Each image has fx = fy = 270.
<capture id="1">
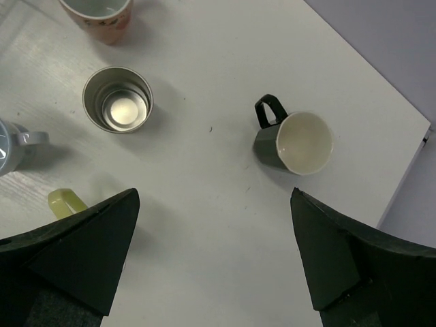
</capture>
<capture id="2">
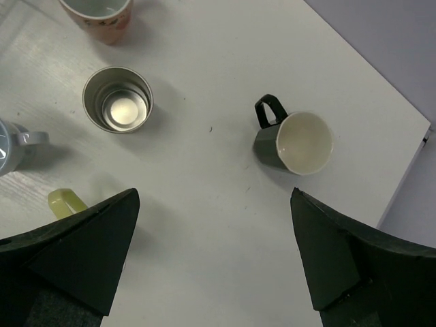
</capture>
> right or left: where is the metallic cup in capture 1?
Left.
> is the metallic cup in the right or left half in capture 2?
Left.
